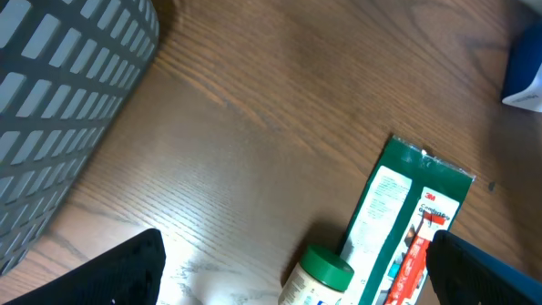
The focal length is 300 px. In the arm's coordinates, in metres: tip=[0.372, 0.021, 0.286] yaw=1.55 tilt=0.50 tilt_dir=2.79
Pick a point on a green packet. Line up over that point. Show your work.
Green packet: at (417, 187)
Going straight down, the gripper lands at: (252, 170)
Error right in the image: about 0.227 m
Error up in the image: about -0.024 m
Image right, in the arm's axes = (cos(yaw), sin(yaw)) = (cos(1.55), sin(1.55)) = (0.021, 1.000)
Image up, in the arm's axes = (-sin(yaw), cos(yaw)) = (-1.000, 0.021)
Move = error right * image right + error up * image up = 0.227 * (0.021, 1.000) + (-0.024) * (-1.000, 0.021) = (0.029, 0.226) m
Target = tip + move = (0.372, 0.021) + (0.029, 0.226) = (0.401, 0.247) m
Distance to move = sqrt(0.029^2 + 0.226^2) = 0.228 m
Already lined up (within 0.02 m)? 0.228 >= 0.02, so no
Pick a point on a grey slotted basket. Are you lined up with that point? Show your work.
Grey slotted basket: at (79, 26)
Going straight down, the gripper lands at: (252, 170)
Error right in the image: about -0.118 m
Error up in the image: about 0.108 m
Image right, in the arm's axes = (cos(yaw), sin(yaw)) = (cos(1.55), sin(1.55)) = (0.021, 1.000)
Image up, in the arm's axes = (-sin(yaw), cos(yaw)) = (-1.000, 0.021)
Move = error right * image right + error up * image up = -0.118 * (0.021, 1.000) + 0.108 * (-1.000, 0.021) = (-0.110, -0.116) m
Target = tip + move = (0.372, 0.021) + (-0.110, -0.116) = (0.262, -0.095) m
Distance to move = sqrt((-0.110)^2 + (-0.116)^2) = 0.160 m
Lined up (within 0.02 m)? 0.160 >= 0.02, so no
